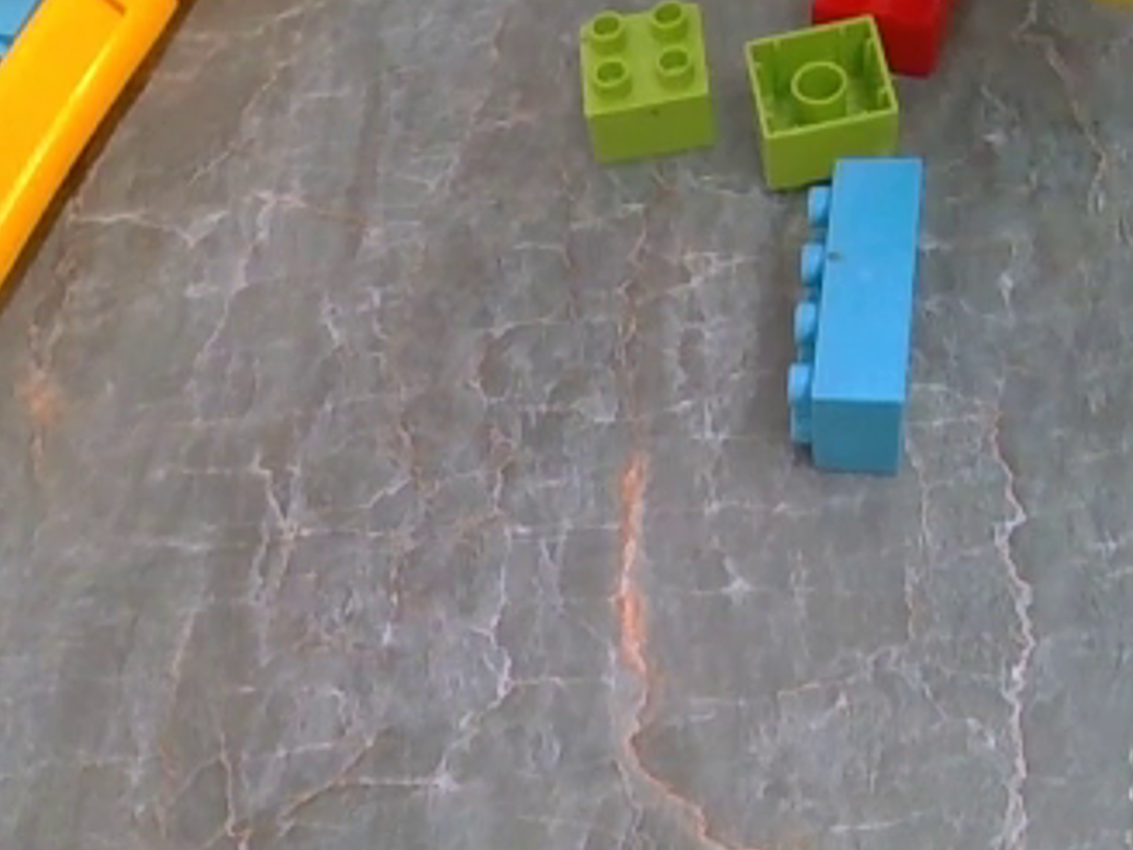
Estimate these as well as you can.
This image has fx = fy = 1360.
If I flick the blue lego seen at (861,257) sideways toward whichever left-or-right border of the image is closest, does it go right or left?
(A) left (B) right
(B) right
Were the photo reflected across its horizontal midline, where would the blue lego seen at (861,257) end up, left or right?
(A) right (B) left
(A) right
